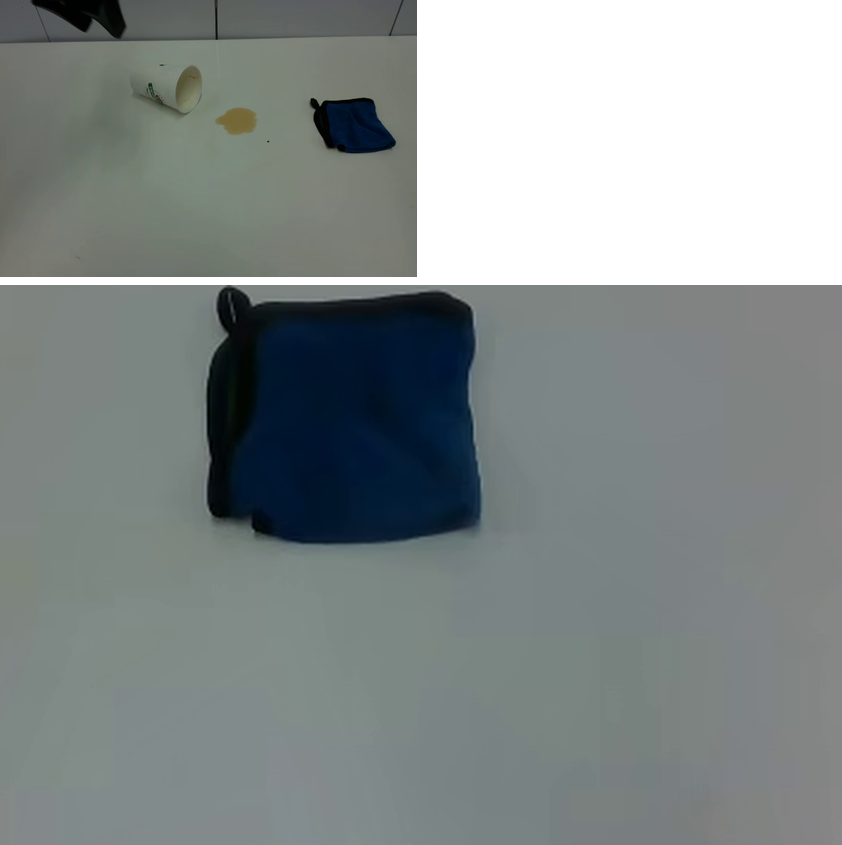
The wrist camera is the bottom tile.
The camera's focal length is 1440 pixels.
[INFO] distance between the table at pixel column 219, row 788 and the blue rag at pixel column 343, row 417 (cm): 16.8
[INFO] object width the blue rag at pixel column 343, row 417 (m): 0.109
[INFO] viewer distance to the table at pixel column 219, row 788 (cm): 52.7
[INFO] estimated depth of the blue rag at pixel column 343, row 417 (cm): 59.4
